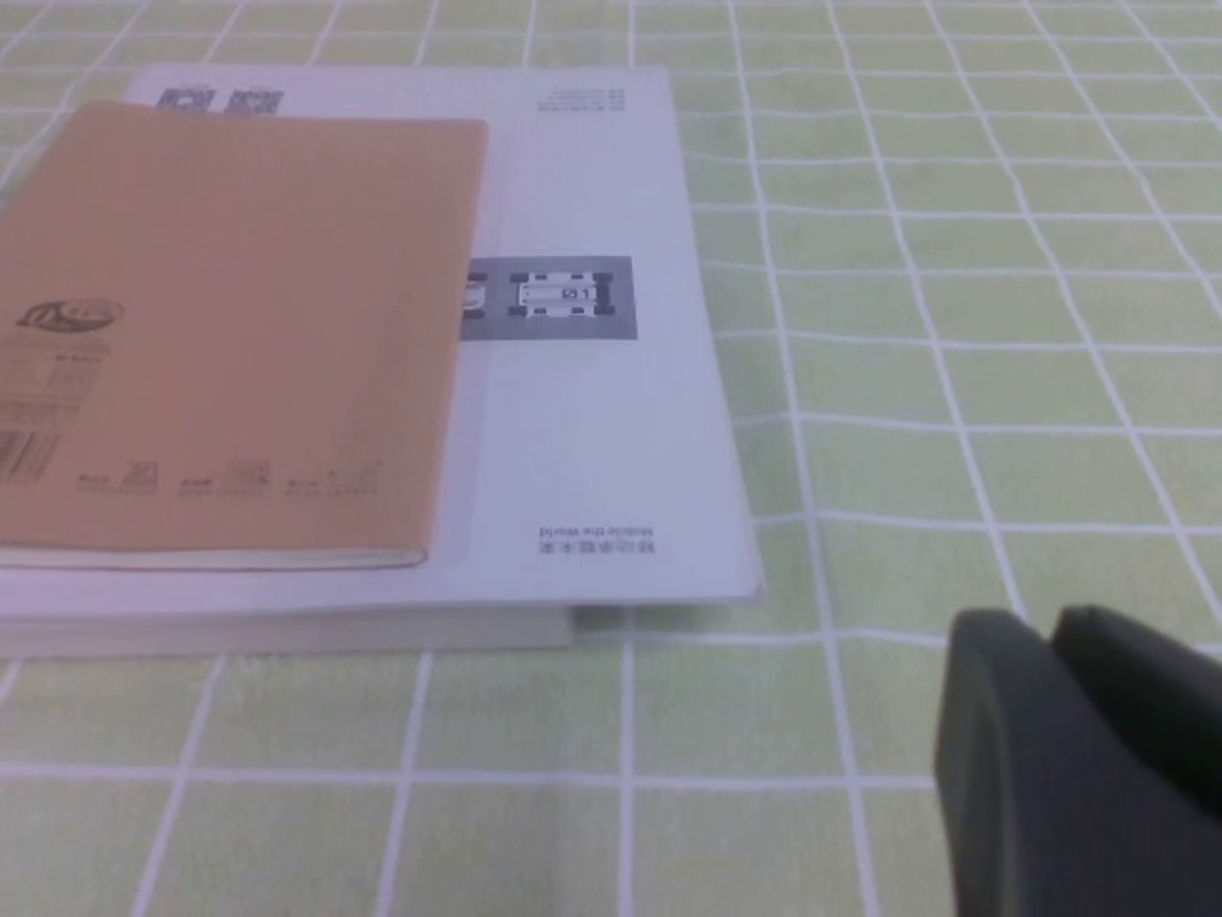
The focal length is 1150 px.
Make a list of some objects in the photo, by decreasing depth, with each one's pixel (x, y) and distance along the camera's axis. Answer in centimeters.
brown notebook: [228, 341], 31.3 cm
white cardboard box: [590, 457], 29.6 cm

